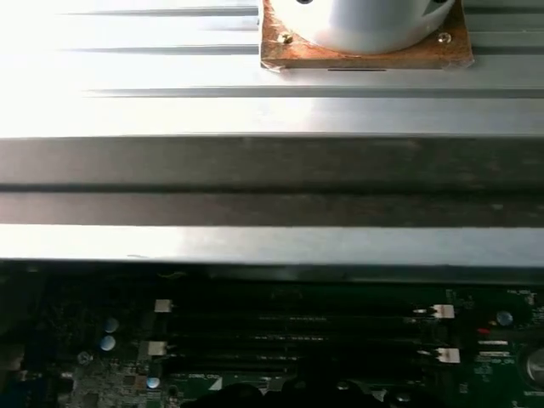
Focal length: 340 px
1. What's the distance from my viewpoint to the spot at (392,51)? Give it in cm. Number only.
24.9
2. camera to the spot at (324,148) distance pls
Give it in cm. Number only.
4.8
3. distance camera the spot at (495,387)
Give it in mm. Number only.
171
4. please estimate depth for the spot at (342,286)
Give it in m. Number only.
0.188
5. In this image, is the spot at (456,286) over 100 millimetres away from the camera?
yes
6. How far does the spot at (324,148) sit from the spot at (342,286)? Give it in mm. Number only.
153
